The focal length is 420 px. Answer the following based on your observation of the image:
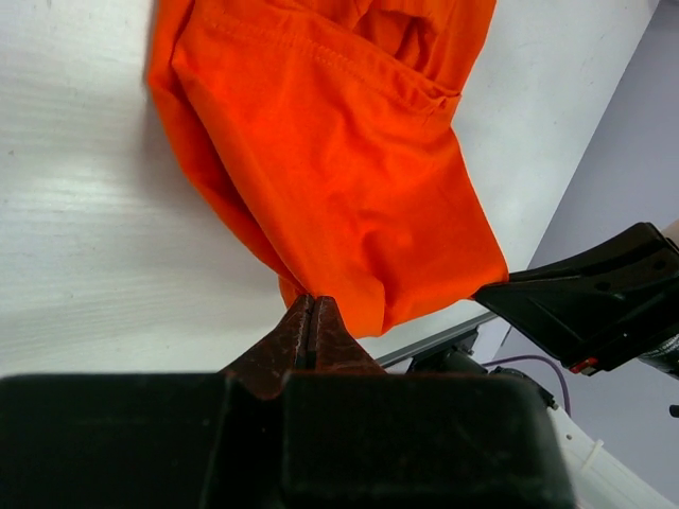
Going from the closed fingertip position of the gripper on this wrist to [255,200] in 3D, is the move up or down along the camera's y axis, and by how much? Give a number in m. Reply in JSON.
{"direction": "up", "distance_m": 0.042}

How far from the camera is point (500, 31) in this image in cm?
34.2

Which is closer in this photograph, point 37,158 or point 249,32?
point 37,158

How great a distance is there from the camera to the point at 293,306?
129 millimetres

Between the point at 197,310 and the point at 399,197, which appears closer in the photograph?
the point at 197,310

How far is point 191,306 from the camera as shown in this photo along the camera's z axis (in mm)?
249

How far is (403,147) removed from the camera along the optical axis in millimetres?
279

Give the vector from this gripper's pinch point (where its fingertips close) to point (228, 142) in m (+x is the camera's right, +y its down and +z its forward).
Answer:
(-0.039, -0.067, 0.032)

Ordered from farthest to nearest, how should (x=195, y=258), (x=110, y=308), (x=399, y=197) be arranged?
(x=399, y=197), (x=195, y=258), (x=110, y=308)

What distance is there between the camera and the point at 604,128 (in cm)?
68.5

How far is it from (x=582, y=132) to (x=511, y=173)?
0.216 meters

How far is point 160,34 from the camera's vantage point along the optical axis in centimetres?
16.7

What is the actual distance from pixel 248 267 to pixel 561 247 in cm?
67.4

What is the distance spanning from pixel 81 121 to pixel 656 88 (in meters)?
0.796

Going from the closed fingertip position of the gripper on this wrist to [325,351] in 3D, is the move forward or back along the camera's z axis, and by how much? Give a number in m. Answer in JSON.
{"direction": "back", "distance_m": 0.058}

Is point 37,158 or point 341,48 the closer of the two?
point 37,158

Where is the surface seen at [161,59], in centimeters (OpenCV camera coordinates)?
(-7.0, -8.2, 17.1)

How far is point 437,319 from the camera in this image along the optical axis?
551mm

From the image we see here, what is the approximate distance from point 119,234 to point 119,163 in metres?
0.035

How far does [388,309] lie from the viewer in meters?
0.243

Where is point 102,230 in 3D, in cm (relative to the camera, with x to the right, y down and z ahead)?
(-10.6, -1.3, 19.1)

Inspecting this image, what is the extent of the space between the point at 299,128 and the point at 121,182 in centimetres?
9.4

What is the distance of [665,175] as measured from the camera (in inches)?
25.37

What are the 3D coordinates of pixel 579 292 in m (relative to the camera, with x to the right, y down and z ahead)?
(0.168, 0.023, 0.279)

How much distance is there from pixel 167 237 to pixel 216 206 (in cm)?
4.0

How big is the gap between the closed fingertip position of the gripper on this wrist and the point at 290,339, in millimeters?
50

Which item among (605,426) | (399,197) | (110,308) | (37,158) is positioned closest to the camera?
(37,158)
